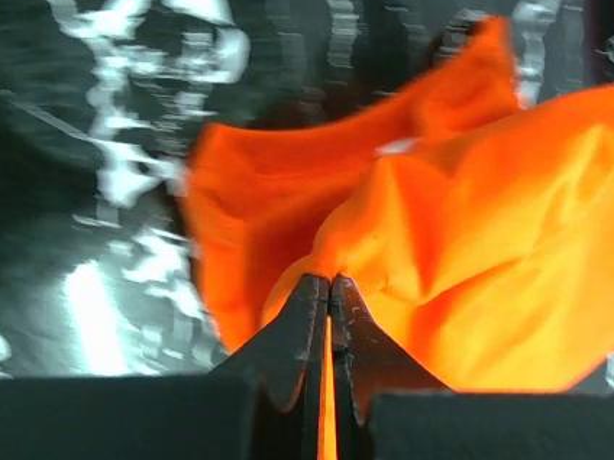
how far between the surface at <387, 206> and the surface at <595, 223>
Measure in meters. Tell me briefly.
Best guess: 0.098 m.
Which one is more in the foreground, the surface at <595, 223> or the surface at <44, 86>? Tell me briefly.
The surface at <44, 86> is the nearer one.
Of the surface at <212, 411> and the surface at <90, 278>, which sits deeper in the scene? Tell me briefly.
The surface at <90, 278> is farther.
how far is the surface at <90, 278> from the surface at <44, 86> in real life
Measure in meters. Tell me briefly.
About 0.064 m, straight-line.
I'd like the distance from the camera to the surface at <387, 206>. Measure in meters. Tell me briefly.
0.159 m, roughly.
